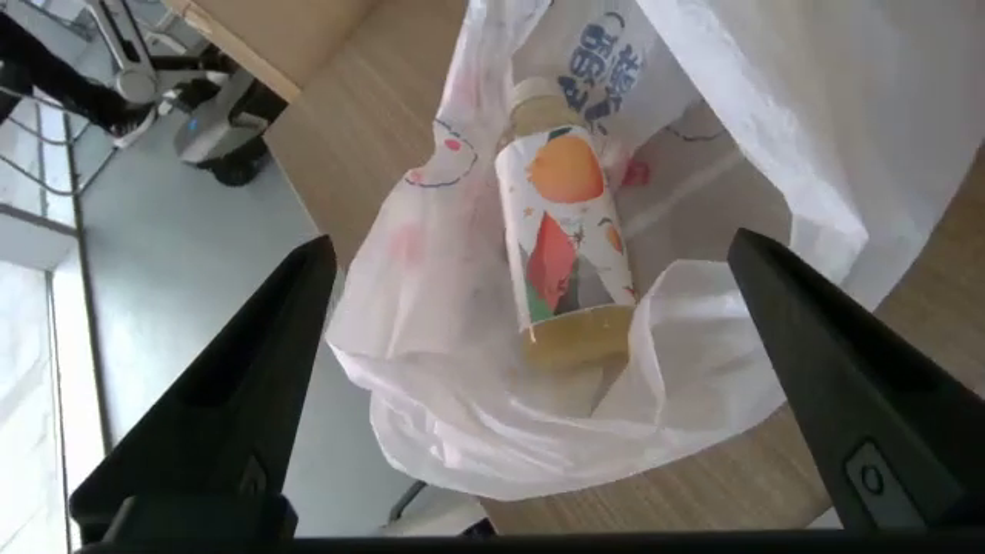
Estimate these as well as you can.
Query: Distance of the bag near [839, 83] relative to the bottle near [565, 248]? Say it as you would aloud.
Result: Twelve centimetres.
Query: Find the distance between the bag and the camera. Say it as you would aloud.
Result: Seventeen centimetres.
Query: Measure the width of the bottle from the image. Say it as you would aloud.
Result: Six centimetres.
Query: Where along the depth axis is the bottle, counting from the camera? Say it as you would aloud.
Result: Twenty-four centimetres.
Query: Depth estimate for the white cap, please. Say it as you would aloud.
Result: Thirty-one centimetres.
